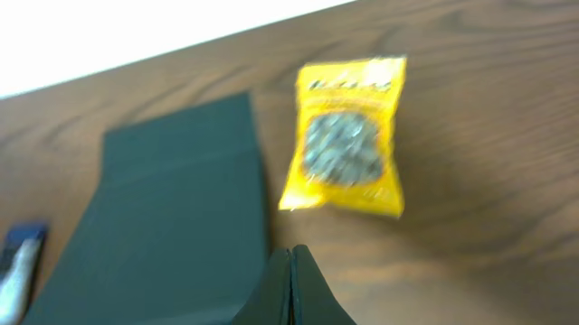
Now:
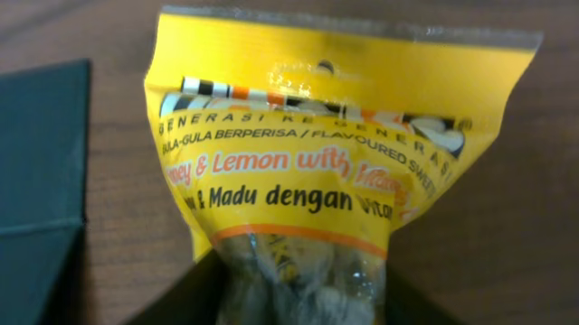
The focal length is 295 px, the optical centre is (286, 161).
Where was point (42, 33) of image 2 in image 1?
[227, 83]
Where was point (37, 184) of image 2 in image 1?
[239, 134]
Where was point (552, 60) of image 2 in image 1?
[422, 72]
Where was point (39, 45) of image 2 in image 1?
[226, 87]
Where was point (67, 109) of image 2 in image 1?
[244, 108]
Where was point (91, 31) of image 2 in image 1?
[247, 79]
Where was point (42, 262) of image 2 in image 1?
[250, 155]
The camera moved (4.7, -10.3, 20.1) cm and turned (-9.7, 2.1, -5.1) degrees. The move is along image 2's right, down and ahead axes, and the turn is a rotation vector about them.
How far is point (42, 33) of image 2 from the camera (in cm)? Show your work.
Same point in image 1: (227, 83)
Lens distortion: small
Without the rotation = (227, 83) rotated by (9.7, -2.1, 5.1) degrees = (222, 20)
Disparity in x = 222 − 42 = 180 px
Pixels from centre = 222 − 286 = -64 px
Depth = (focal length × move right − pixels from centre × move ahead) ÷ disparity = (295 × 4.7 − (-64) × 20.1) ÷ 180 = (1386.5 − (-1286.4)) ÷ 180 = 2672.9 ÷ 180 = 14.8 cm
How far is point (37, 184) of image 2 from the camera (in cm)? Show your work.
Same point in image 1: (239, 134)
Lens distortion: small
Without the rotation = (239, 134) rotated by (9.7, -2.1, 5.1) degrees = (231, 77)
Disparity in x = 231 − 37 = 194 px
Pixels from centre = 231 − 286 = -55 px
Depth = (focal length × move right − pixels from centre × move ahead) ÷ disparity = (295 × 4.7 − (-55) × 20.1) ÷ 194 = (1386.5 − (-1105.5)) ÷ 194 = 2492 ÷ 194 = 12.8 cm
